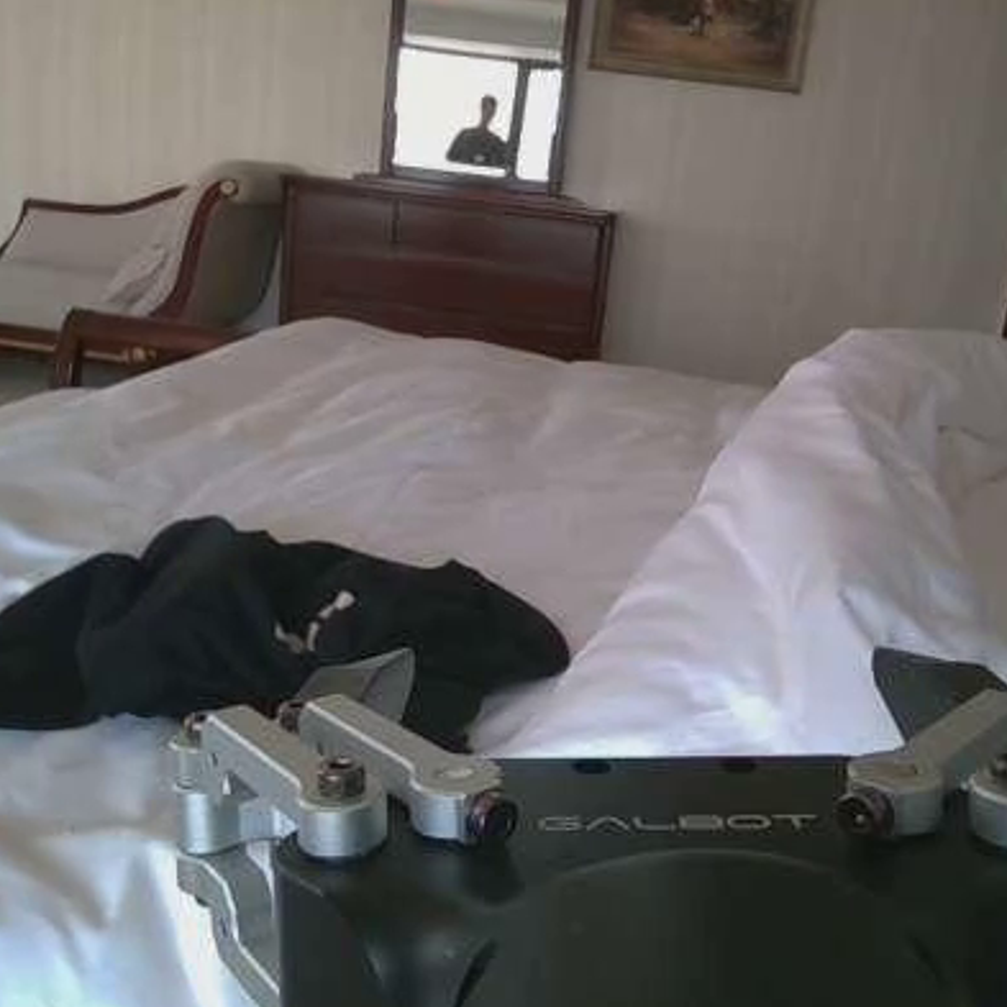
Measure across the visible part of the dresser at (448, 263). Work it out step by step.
Real size ≈ 110.7 cm
Edges: (285, 243), (605, 283)
Size in pixels = √((605 − 285)² + (283 − 243)²) = 322 px
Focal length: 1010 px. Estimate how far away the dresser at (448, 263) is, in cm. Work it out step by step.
Depth = focal length × real size ÷ size in pixels = 1010 × 110.7 ÷ 322 = 347.2 cm
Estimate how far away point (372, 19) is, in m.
3.707
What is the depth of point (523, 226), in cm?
341.4
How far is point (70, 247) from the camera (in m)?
3.818
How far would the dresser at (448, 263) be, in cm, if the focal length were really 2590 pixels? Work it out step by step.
Depth = focal length × real size ÷ size in pixels = 2590 × 110.7 ÷ 322 = 890.4 cm
